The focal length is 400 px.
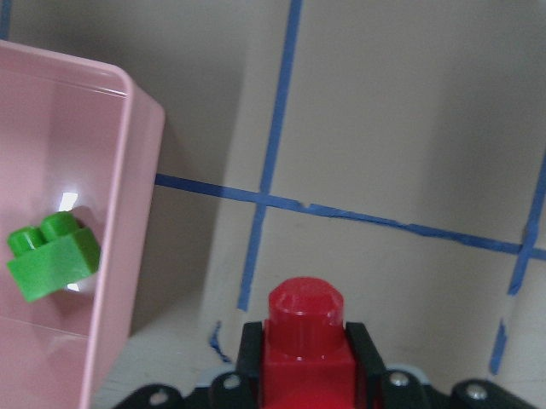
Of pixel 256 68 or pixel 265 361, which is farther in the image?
pixel 256 68

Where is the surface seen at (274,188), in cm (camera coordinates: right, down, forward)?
(0.0, -1.4, 34.5)

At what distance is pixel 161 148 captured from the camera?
0.34 m

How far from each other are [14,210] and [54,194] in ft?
0.13

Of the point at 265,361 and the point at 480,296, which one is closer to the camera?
the point at 265,361

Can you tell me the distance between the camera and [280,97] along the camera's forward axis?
1.100ft

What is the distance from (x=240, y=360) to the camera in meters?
0.13

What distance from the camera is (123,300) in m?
0.32

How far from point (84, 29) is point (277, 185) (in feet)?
0.68

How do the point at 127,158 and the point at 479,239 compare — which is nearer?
the point at 127,158

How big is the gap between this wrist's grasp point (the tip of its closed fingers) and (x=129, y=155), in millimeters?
169

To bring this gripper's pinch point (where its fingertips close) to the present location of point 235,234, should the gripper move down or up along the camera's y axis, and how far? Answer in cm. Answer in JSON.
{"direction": "up", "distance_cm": 3.1}

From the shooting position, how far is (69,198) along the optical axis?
348 mm

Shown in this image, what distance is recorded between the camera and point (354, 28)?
0.33 metres

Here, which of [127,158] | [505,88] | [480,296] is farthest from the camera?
[480,296]

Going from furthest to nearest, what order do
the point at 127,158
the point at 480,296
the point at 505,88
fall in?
the point at 480,296 > the point at 505,88 > the point at 127,158

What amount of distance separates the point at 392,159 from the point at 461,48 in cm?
10.7

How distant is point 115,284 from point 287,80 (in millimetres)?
210

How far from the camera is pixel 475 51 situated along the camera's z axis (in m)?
0.33

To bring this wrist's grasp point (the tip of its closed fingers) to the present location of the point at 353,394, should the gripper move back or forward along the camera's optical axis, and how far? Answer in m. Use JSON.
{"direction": "back", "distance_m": 0.028}

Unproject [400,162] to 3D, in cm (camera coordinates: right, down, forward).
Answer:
(10.8, -3.6, 34.1)

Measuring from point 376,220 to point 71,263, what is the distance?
0.26 m

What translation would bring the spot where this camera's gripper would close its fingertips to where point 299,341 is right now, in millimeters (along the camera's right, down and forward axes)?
(-4, -11, -25)

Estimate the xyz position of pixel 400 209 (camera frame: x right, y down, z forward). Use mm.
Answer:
(109, 4, 346)

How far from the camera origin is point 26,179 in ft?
1.14

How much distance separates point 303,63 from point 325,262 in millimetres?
172

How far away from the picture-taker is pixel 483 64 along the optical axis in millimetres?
329
